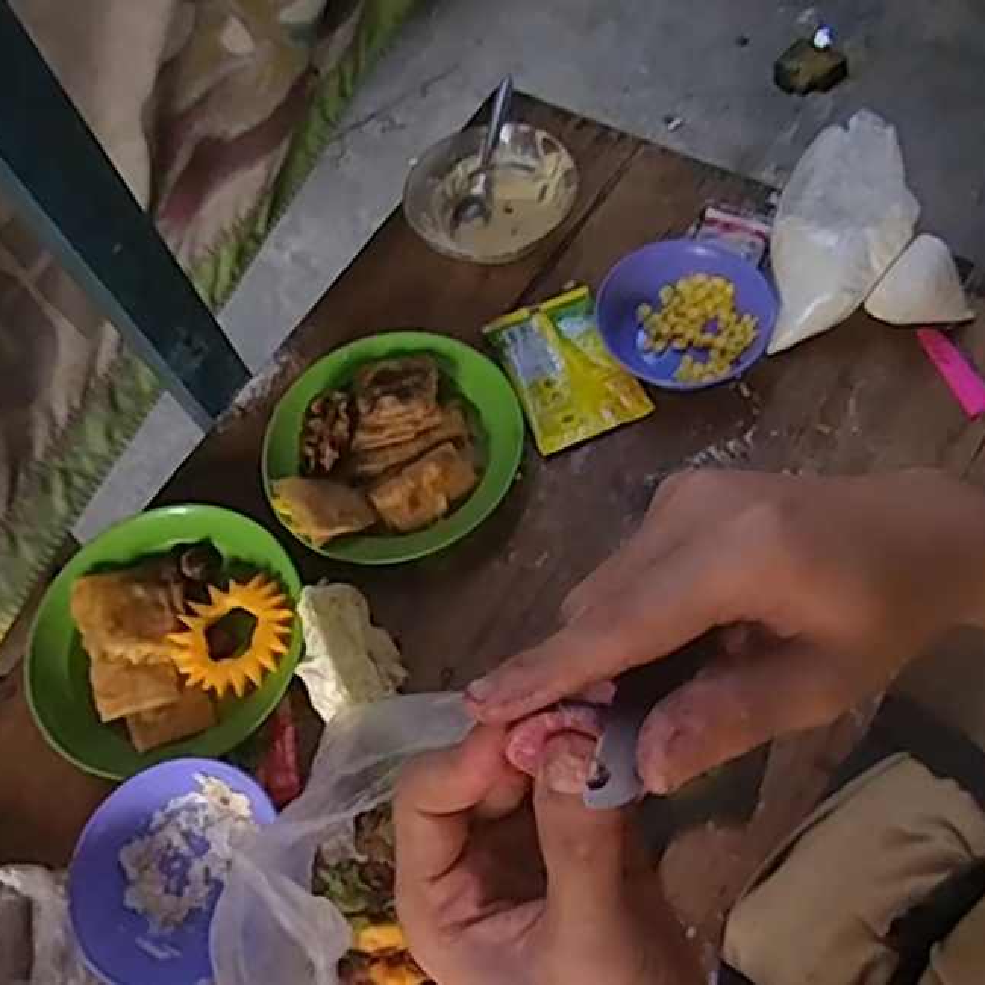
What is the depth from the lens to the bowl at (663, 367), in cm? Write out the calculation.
Edge pixels: (594, 310), (779, 310)
True span across the view ≈ 16.2 cm
Span in pixels = 779 - 594 = 185 px
Focal length ≈ 920 px
Depth = focal length · true span / span in pixels = 920 · 16.2 / 185 = 80.6 cm
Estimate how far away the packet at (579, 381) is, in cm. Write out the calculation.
Edge pixels: (536, 304), (598, 436)
True span across the view ≈ 12.9 cm
Span in pixels = √((598 - 536)² + (436 - 304)²) = 146 px
Depth = focal length · true span / span in pixels = 920 · 12.9 / 146 = 81.3 cm
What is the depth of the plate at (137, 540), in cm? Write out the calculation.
Edge pixels: (25, 644), (302, 644)
True span across the view ≈ 21.4 cm
Span in pixels = 302 - 25 = 277 px
Depth = focal length · true span / span in pixels = 920 · 21.4 / 277 = 71.1 cm
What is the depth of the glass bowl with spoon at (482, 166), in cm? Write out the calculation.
Edge pixels: (429, 247), (551, 134)
True span across the view ≈ 16.2 cm
Span in pixels = √((551 - 429)² + (247 - 134)²) = 166 px
Depth = focal length · true span / span in pixels = 920 · 16.2 / 166 = 89.8 cm
